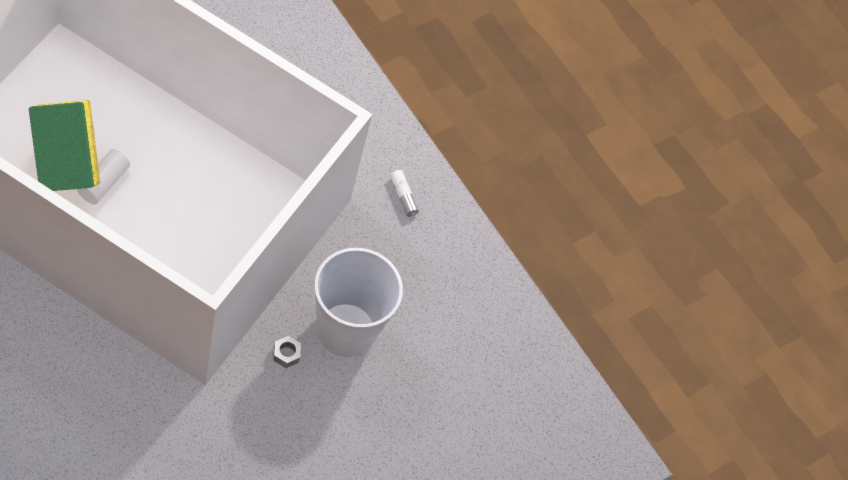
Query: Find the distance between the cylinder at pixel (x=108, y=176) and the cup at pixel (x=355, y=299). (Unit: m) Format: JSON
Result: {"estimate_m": 0.28}
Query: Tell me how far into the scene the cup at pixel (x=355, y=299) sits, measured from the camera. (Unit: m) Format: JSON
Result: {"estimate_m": 1.75}
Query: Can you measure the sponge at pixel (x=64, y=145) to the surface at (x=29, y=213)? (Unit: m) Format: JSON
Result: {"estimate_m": 0.12}
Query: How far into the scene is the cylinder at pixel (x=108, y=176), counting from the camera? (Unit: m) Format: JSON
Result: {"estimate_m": 1.75}
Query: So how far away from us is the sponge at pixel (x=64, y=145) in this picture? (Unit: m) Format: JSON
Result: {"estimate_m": 1.71}
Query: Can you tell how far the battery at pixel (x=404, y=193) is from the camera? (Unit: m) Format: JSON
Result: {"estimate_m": 1.82}
